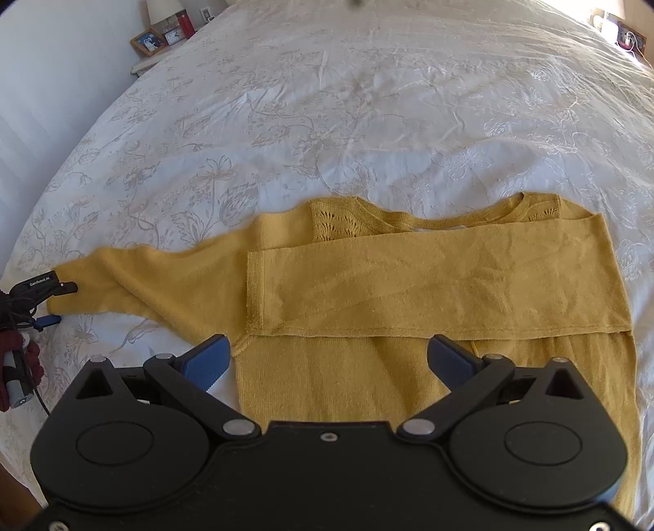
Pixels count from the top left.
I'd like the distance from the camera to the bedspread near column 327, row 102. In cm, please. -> 44.3 cm
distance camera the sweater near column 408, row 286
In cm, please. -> 27.2 cm
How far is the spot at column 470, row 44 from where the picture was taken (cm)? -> 53.0 cm
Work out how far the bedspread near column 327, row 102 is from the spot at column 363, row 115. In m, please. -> 0.079 m
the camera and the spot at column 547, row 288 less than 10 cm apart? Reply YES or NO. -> NO
